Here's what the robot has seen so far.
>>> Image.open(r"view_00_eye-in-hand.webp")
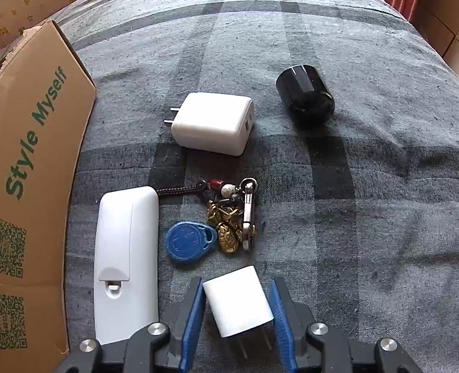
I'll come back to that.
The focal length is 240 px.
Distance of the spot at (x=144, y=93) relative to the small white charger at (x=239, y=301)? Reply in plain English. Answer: ~20.1 centimeters
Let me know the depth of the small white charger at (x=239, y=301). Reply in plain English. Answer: The small white charger at (x=239, y=301) sits about 9.9 centimeters away.
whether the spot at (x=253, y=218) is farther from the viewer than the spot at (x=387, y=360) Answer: Yes.
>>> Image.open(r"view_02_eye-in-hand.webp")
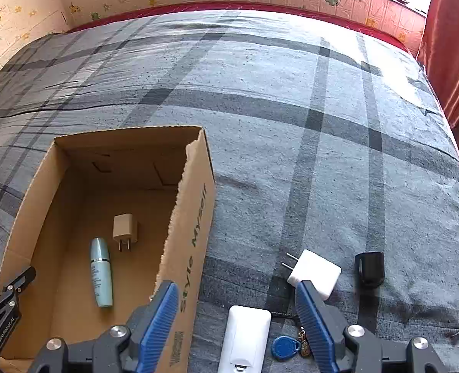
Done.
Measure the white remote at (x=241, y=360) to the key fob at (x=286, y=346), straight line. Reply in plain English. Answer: Roughly 5.2 centimeters.
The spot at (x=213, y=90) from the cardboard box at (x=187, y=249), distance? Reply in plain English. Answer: That's roughly 34.3 centimeters.
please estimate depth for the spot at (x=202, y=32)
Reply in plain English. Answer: Maybe 59.7 centimeters.
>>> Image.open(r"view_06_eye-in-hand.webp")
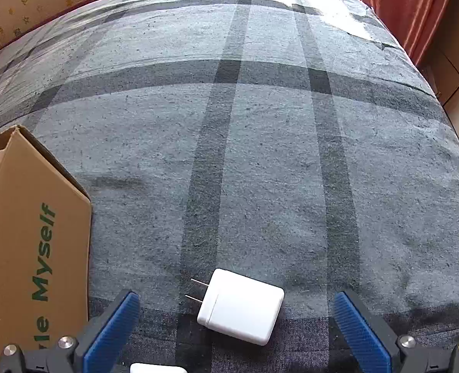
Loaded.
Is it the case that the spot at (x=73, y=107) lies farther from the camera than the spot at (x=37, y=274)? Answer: Yes.
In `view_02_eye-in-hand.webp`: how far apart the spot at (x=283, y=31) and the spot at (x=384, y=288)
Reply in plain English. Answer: Approximately 67.9 centimeters.
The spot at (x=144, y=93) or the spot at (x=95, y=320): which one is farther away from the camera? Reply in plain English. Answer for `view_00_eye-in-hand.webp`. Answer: The spot at (x=144, y=93) is farther.
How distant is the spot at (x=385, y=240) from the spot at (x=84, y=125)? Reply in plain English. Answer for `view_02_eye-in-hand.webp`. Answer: They're about 58.7 centimeters apart.
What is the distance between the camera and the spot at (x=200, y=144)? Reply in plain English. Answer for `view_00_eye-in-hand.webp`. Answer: Approximately 16.4 centimeters.
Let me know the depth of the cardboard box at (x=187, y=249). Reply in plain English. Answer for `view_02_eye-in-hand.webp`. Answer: Estimated at 19.5 centimeters.
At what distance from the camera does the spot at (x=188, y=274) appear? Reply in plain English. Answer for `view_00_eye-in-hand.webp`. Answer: The camera is 13.4 centimeters from the spot at (x=188, y=274).
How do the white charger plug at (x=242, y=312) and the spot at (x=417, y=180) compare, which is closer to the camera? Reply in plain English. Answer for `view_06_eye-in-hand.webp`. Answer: Going with the white charger plug at (x=242, y=312).
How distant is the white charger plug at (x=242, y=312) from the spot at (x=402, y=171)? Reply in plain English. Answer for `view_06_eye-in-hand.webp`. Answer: roughly 21.5 centimeters
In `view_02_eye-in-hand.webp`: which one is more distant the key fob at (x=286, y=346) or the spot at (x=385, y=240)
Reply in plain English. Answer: the spot at (x=385, y=240)
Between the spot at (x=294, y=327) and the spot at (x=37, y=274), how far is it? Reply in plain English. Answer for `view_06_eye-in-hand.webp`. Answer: Estimated: 18.2 centimeters.
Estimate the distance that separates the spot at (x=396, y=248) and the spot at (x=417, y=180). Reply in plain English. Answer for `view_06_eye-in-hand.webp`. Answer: I'd say 9.0 centimeters.
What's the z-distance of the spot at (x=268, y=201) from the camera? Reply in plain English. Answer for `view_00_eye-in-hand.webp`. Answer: Its depth is about 14.7 centimeters.
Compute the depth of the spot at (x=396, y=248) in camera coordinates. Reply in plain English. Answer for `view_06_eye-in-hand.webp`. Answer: I'd say 16.7 centimeters.
